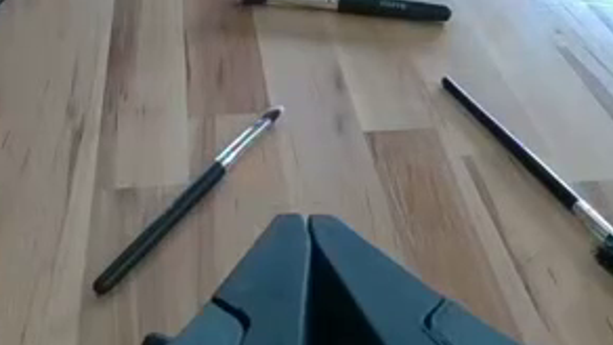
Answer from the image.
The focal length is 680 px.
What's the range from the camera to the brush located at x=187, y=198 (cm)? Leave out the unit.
30.1
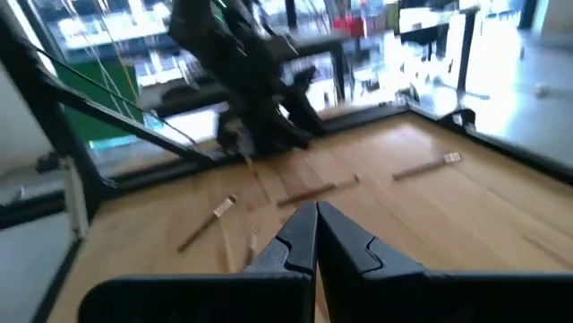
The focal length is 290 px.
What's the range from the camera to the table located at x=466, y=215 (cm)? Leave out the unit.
40.1
